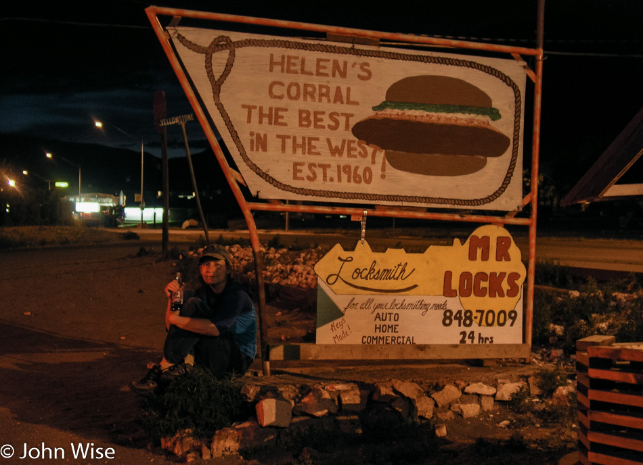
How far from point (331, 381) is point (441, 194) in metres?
2.21

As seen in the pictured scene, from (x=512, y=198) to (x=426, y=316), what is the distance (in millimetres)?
1573

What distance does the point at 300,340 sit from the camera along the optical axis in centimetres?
782

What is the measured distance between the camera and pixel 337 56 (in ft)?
17.6

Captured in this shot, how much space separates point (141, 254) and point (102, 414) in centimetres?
1194

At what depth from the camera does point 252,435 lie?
4480mm

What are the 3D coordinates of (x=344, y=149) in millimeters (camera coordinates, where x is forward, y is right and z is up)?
(5422, 234, 830)

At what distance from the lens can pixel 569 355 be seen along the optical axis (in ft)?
21.2

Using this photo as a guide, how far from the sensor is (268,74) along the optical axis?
5.26 m

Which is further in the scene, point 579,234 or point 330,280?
point 579,234

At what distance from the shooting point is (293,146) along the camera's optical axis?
5.33 meters

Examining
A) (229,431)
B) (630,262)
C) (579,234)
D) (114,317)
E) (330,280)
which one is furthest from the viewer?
(579,234)

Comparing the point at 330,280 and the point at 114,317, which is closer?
the point at 330,280

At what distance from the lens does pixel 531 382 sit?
535 cm

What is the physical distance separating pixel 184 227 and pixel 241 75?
1661 inches

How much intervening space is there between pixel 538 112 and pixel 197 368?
4247 mm

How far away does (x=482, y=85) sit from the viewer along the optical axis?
570 centimetres

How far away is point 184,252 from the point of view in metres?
16.3

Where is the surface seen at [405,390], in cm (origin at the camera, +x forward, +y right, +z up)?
(498, 77, -146)

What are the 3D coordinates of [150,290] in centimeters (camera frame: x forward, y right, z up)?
(1208, -381, -131)

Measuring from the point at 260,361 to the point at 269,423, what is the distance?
1.51m

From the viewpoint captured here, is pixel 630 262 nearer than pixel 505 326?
No

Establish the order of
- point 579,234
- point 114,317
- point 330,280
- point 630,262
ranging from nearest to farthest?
point 330,280 < point 114,317 < point 630,262 < point 579,234
